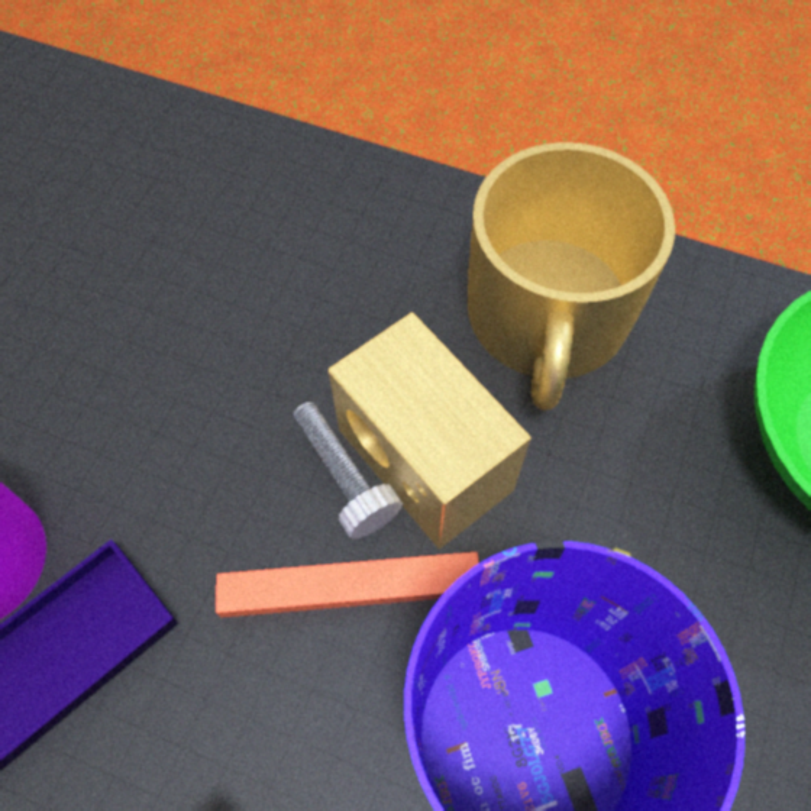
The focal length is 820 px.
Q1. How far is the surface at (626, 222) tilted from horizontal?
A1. around 89°

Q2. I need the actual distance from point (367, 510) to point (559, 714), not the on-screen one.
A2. around 100 millimetres

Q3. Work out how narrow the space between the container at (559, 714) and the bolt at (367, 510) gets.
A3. around 54 millimetres

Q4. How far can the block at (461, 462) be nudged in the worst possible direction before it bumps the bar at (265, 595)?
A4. around 5 millimetres

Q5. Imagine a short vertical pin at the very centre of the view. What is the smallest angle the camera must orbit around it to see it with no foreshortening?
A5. around 64°

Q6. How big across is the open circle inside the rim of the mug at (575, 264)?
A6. around 70 millimetres

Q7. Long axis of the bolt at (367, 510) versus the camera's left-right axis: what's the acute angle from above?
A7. around 57°

